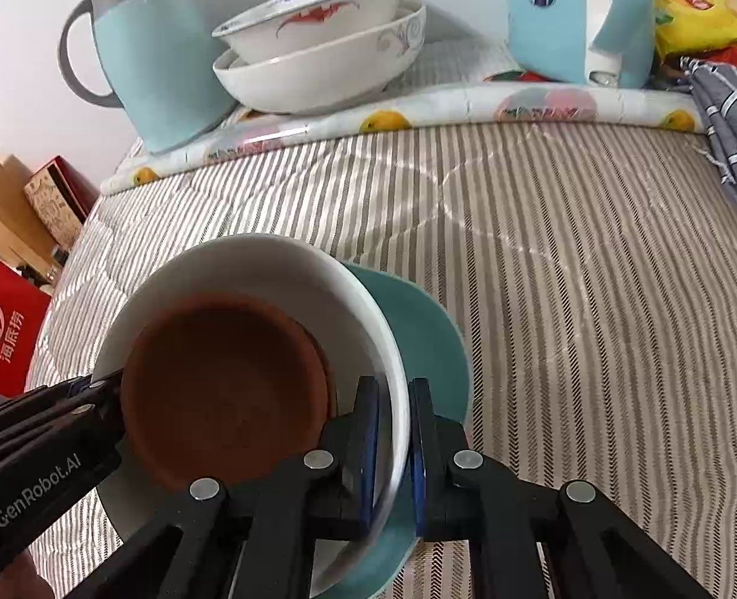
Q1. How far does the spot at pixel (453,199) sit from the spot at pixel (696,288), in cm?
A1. 16.1 cm.

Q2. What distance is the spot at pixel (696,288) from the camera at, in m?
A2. 0.148 m.

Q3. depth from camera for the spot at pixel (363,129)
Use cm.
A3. 25.5 cm.

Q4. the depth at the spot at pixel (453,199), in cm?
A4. 21.5 cm.

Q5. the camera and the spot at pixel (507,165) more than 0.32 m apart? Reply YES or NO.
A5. NO.

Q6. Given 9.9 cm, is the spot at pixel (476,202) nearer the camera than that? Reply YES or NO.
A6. NO.

